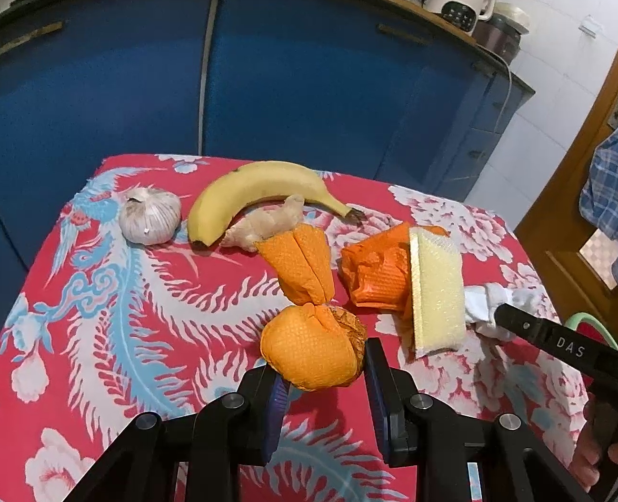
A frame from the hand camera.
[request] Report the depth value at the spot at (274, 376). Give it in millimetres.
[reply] Around 91 mm.
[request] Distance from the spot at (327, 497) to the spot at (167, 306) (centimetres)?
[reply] Around 16.0 cm.
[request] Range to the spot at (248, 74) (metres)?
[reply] Around 0.396 m.
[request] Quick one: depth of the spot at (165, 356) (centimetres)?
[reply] Around 16.2 cm.
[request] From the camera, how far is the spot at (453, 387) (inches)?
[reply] Around 7.1 in.
